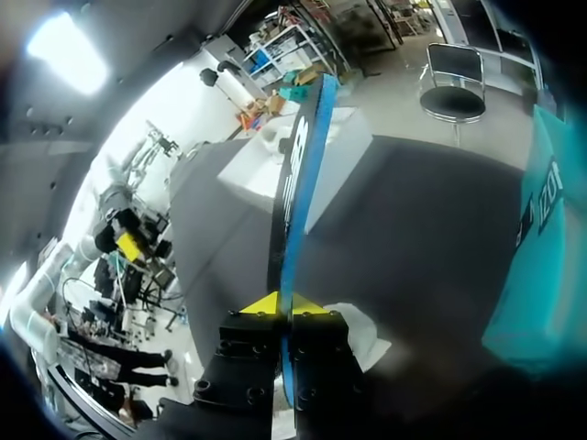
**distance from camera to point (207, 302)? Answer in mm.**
Point (207, 302) lies at roughly 447 millimeters from the camera.

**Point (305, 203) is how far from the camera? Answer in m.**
The camera sees point (305, 203) at a depth of 0.082 meters.

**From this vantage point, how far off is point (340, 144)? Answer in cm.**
In this image, the depth of point (340, 144) is roughly 34.8 centimeters.

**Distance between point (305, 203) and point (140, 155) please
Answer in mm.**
Point (305, 203) and point (140, 155) sit about 2383 millimeters from each other.

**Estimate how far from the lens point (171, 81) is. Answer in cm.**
The distance from the camera to point (171, 81) is 287.3 centimeters.

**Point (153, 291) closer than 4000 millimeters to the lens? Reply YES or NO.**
YES

